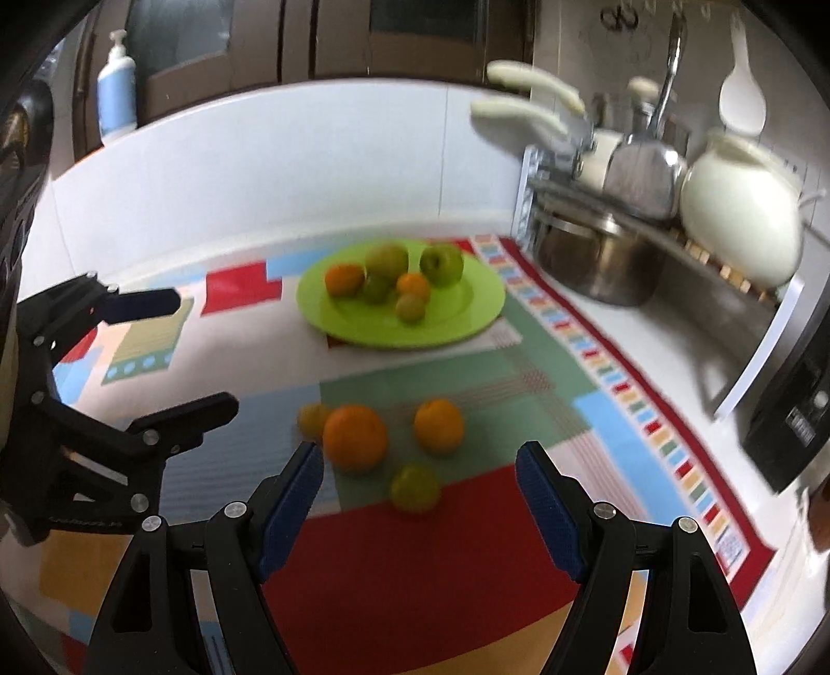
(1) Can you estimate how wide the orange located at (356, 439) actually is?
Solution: roughly 37 mm
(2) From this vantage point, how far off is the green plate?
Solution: roughly 315 mm
